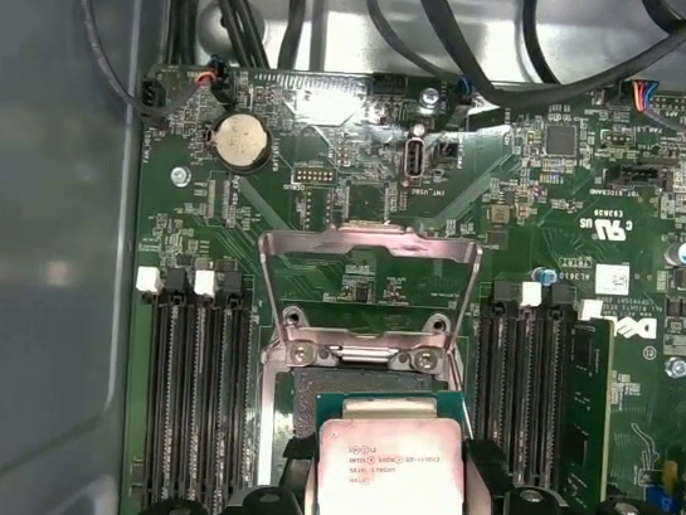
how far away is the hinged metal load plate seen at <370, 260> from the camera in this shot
Approx. 193 mm
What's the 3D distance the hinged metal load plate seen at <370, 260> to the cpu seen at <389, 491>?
Approx. 84 mm
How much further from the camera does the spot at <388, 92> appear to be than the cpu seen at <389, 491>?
Approx. 54 mm
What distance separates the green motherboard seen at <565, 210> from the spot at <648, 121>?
Approx. 49 mm
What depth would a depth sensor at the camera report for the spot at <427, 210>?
Approx. 192 mm
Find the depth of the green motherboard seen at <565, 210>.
Approx. 190 mm
